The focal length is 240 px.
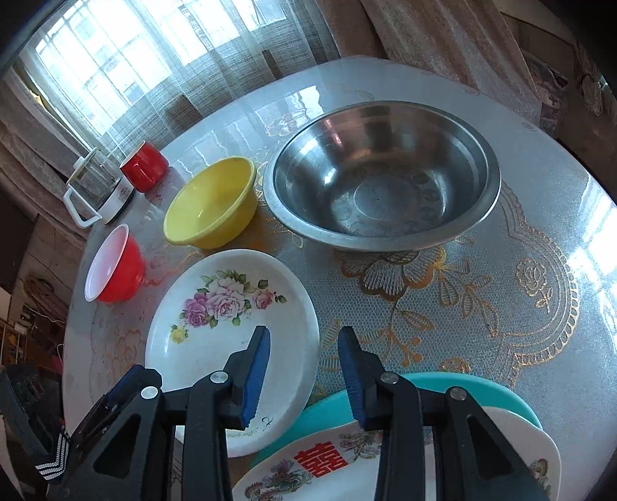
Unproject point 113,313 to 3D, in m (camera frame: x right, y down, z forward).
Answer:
(-0.277, 0.065, 0.259)

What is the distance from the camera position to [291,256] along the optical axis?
195mm

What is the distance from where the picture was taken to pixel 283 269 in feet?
0.519

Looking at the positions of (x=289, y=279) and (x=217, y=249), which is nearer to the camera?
(x=289, y=279)

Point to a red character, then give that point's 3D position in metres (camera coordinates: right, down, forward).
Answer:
[320,462], at (0.008, 0.093, 0.085)

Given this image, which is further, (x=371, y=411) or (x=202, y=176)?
(x=202, y=176)

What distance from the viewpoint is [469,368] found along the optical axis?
109 mm

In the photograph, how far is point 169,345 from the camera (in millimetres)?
178

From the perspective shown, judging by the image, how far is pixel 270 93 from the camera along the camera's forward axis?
0.447m

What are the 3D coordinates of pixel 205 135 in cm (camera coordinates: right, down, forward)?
(-21.8, -29.9, 43.6)

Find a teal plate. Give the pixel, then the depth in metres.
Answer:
(474, 385), 0.091 metres

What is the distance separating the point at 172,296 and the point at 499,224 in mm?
285

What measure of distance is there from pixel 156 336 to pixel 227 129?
0.410m

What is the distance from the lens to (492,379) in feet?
0.326

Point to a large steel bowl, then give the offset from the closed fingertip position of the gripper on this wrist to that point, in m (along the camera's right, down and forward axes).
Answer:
(386, 176), offset (0.076, -0.122, 0.069)

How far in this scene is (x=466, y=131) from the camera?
0.127 meters

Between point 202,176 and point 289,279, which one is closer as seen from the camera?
point 289,279

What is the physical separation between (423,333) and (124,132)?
1.077 m

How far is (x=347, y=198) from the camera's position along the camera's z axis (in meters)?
0.203

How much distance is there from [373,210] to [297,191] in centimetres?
6.5
